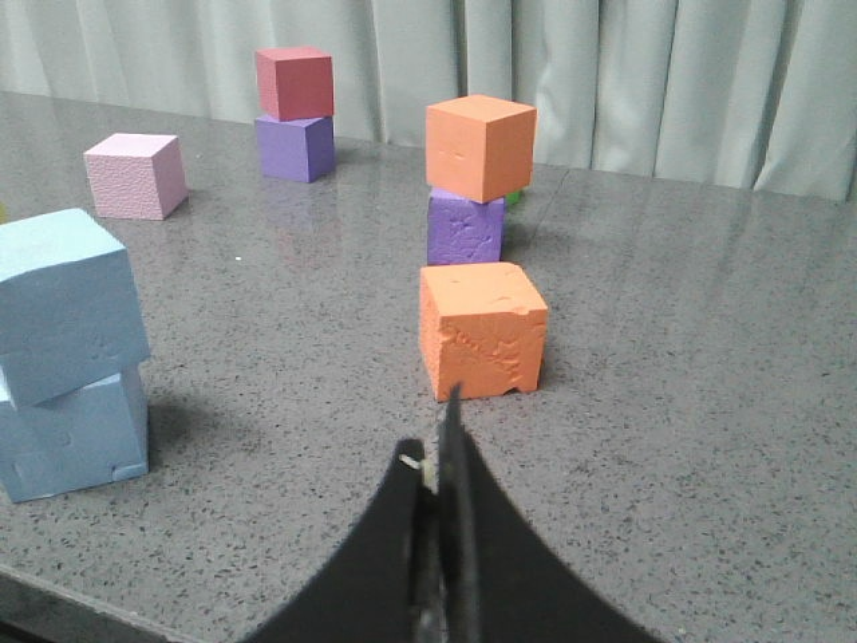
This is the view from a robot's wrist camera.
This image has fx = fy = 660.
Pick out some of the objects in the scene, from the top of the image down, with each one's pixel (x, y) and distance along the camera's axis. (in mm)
pink cube: [292, 82], 663 mm
white curtain: [755, 94], 674 mm
orange cube: [480, 148], 477 mm
purple cube: [303, 150], 678 mm
pink cube: [130, 176], 584 mm
purple cube: [461, 229], 517 mm
light blue cube: [70, 314], 286 mm
orange cube: [484, 326], 366 mm
light blue cube: [94, 434], 313 mm

